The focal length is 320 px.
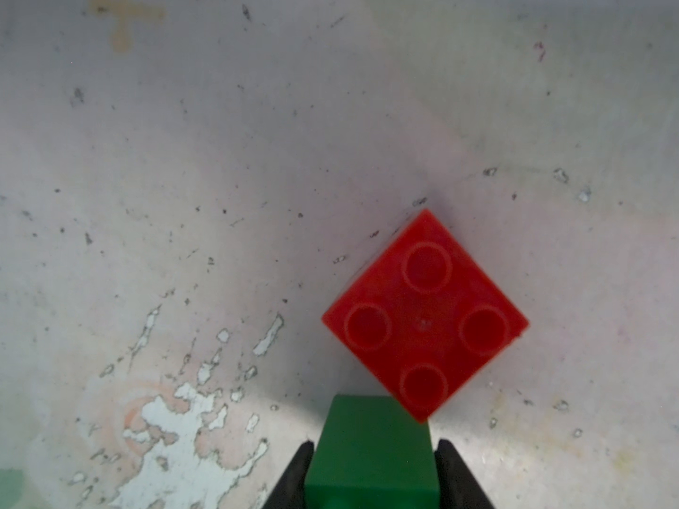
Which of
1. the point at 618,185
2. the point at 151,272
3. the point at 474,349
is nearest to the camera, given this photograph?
the point at 474,349

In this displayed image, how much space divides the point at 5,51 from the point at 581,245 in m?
0.19

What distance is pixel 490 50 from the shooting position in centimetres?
9.0

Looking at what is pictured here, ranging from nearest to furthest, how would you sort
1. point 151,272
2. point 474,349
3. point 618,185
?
point 474,349 → point 618,185 → point 151,272

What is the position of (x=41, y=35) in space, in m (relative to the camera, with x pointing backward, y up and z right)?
(-0.116, 0.066, -0.094)

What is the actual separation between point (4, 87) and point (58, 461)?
0.13m

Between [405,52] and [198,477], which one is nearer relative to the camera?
[405,52]

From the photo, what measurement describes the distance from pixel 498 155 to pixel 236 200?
84 millimetres

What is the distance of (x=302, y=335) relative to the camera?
0.11 metres

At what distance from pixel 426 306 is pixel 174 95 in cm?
10.1

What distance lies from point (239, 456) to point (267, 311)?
0.05 meters

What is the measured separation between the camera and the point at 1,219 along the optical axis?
0.13 meters

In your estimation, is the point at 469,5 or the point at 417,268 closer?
the point at 417,268

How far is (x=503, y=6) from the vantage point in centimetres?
8.9

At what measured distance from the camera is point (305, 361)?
0.11 meters

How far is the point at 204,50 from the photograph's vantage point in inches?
4.19

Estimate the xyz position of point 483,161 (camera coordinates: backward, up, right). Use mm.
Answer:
(-94, 26, 44)

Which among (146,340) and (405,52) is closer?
(405,52)

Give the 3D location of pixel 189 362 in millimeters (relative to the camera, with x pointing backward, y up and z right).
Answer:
(-120, -37, -53)

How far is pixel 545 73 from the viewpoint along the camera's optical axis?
3.47 inches

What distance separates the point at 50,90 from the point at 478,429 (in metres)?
0.18

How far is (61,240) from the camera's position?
124 millimetres

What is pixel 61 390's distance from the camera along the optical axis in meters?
0.13
